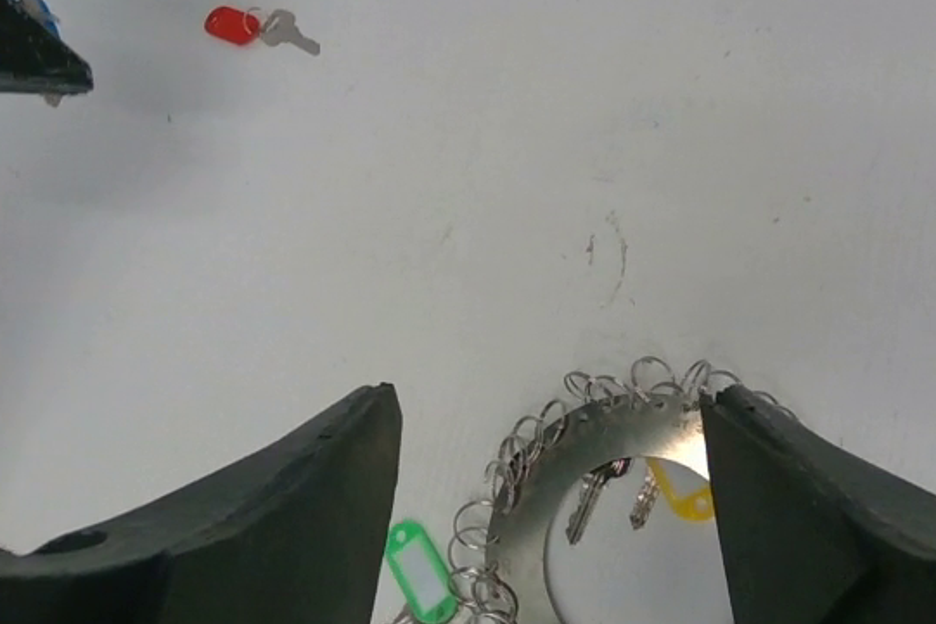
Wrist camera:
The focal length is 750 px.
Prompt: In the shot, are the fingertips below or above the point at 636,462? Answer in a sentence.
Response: In the shot, the fingertips are above the point at 636,462.

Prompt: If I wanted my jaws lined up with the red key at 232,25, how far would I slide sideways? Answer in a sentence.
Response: I'd say 20.7 centimeters to the left.

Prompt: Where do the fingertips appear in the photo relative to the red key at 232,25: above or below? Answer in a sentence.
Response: The fingertips appear below the red key at 232,25 in the photo.

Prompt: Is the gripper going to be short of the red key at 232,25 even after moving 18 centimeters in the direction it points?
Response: yes

